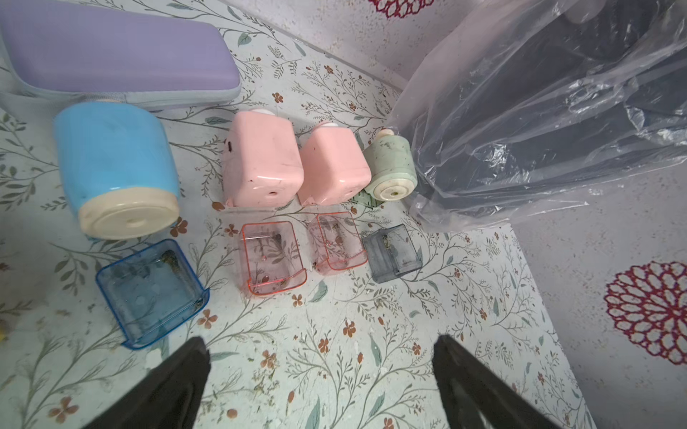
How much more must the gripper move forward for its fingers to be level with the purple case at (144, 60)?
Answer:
17.2 centimeters
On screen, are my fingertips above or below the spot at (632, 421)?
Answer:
Above
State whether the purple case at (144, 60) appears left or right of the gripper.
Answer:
Left
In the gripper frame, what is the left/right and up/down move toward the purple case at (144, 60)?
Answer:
Left 15.3 centimeters; up 10.4 centimeters
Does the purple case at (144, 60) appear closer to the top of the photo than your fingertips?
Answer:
Yes
